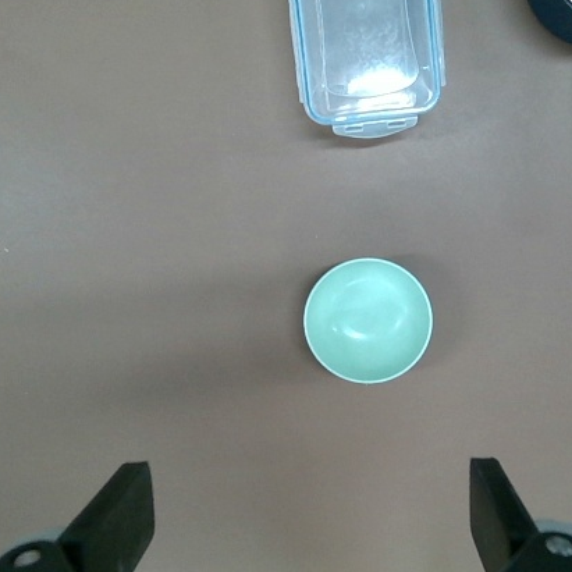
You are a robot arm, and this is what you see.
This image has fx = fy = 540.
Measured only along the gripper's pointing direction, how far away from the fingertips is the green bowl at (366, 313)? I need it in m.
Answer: 0.443 m
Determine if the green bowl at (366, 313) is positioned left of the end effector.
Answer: no
